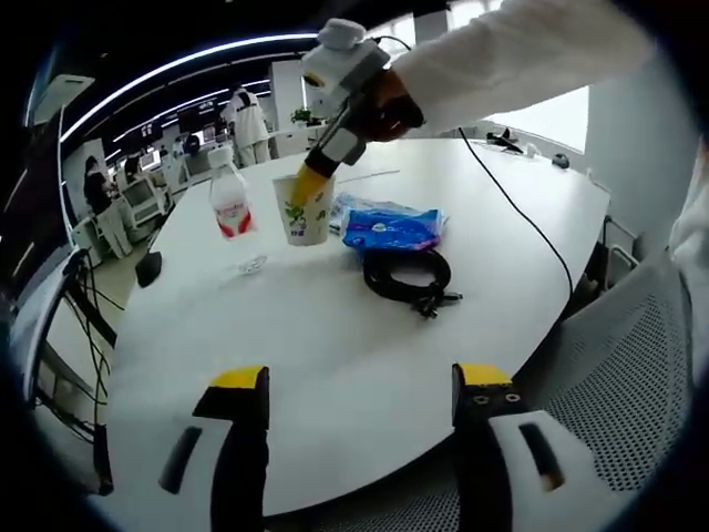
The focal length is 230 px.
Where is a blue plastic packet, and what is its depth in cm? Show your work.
Location: (368, 229)
Endpoints: (342, 229), (439, 229)
Apparent size = 439 - 342 = 97 px
Physical size ≈ 13.1 cm
Distance = focal length · physical size / apparent size = 230 · 13.1 / 97 = 31.1 cm
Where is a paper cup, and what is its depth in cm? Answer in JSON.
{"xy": [306, 224], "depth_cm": 25.0}
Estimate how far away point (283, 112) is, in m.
4.624
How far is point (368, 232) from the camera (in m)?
0.318
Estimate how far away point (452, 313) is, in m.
0.237
